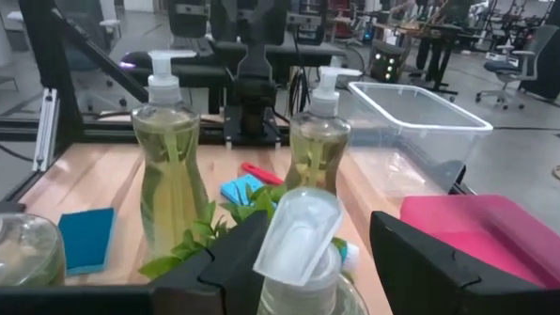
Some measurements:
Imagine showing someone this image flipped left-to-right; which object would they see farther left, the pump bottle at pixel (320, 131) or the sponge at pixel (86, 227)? The pump bottle.
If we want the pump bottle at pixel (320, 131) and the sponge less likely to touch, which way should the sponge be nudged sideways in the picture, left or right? Left.
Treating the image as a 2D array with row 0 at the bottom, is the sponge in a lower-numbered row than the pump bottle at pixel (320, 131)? Yes.
